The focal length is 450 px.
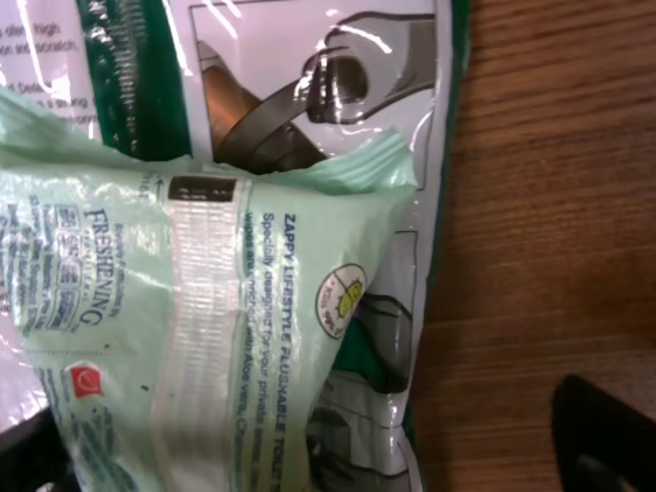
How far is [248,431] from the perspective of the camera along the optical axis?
74 mm

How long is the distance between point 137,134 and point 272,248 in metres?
0.054

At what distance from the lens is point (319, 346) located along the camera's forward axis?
0.072 metres

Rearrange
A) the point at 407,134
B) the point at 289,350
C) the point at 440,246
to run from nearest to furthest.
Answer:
the point at 289,350 < the point at 407,134 < the point at 440,246

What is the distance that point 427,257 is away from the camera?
103mm

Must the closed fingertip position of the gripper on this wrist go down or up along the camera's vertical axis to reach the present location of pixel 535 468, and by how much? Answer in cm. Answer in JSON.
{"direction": "down", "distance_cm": 3.2}

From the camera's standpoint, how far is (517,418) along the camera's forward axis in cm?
12.6

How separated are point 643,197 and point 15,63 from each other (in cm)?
14.9

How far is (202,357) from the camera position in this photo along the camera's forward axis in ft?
0.239

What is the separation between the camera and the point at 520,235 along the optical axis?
11.0cm

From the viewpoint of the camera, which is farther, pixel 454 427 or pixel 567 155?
pixel 454 427

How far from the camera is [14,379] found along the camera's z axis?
0.127 metres

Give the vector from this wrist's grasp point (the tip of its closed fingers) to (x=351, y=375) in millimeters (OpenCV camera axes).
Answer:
(5, -3, 12)

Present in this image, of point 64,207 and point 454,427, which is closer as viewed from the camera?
point 64,207

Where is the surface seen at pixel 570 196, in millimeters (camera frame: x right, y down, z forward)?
(59, -12, 106)

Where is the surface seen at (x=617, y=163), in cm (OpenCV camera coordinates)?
(6.8, -1.9, 10.2)

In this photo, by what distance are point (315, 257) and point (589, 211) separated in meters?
0.075

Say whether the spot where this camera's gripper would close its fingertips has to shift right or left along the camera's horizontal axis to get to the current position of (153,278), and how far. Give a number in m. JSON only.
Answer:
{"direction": "left", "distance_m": 0.030}

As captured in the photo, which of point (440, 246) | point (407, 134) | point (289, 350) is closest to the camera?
point (289, 350)

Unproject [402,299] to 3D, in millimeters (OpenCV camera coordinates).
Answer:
(17, 12, 102)

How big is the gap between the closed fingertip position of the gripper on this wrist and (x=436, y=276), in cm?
4.4

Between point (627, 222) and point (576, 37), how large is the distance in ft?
0.148

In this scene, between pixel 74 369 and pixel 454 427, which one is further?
pixel 454 427

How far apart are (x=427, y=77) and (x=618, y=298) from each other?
7.5 cm

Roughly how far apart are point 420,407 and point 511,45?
99 mm

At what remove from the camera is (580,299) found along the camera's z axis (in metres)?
0.112

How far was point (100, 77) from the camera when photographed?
10.0cm
